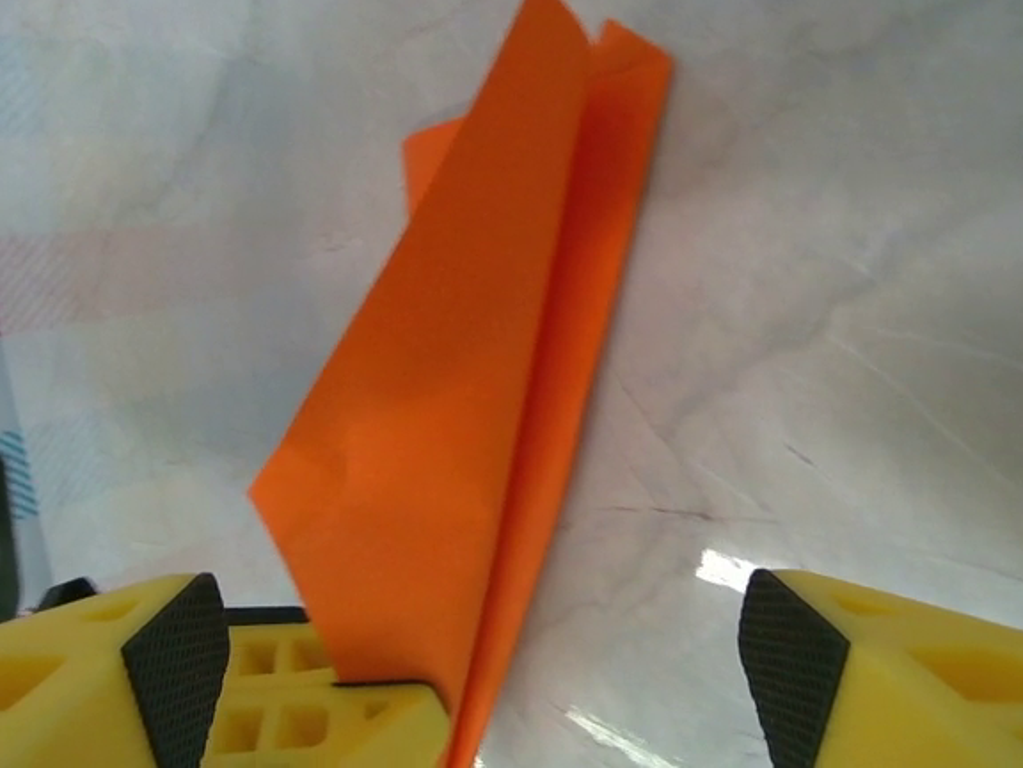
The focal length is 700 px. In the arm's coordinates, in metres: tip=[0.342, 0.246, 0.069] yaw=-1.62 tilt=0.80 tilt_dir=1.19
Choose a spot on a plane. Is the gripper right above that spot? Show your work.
Plane: pixel (480, 360)
Where the gripper would land: (695, 476)
Error right in the picture ≈ -0.027 m
Error up in the picture ≈ 0.024 m
Picture right, in the arm's axes = (cos(yaw), sin(yaw)) = (cos(-1.62), sin(-1.62)) = (-0.049, -0.999)
Picture up, in the arm's axes = (-sin(yaw), cos(yaw)) = (0.999, -0.049)
Move = error right × picture right + error up × picture up = -0.027 × (-0.049, -0.999) + 0.024 × (0.999, -0.049) = (0.025, 0.026) m
New position = tip + move = (0.342, 0.246) + (0.025, 0.026) = (0.367, 0.272) m
Length of the move = √(0.025² + 0.026²) = 0.036 m
Lined up (within 0.02 m)? 0.036 ≥ 0.02, so no
